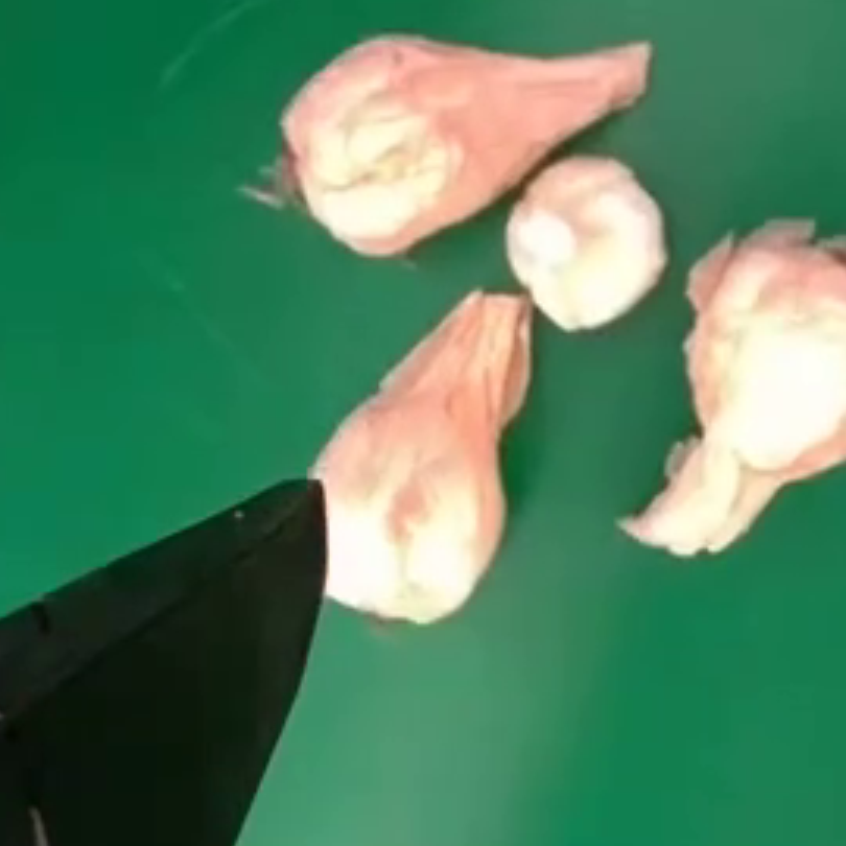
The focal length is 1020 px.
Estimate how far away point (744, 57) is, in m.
0.20
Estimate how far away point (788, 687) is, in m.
0.22
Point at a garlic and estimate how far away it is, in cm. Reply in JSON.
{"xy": [778, 371], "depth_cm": 17.6}
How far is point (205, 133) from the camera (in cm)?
21.8
